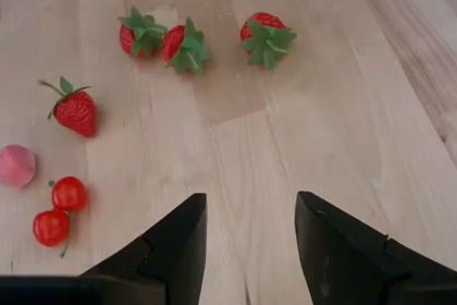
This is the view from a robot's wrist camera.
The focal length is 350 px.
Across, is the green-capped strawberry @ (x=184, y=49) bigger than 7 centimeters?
no
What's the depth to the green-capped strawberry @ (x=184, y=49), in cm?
25.4
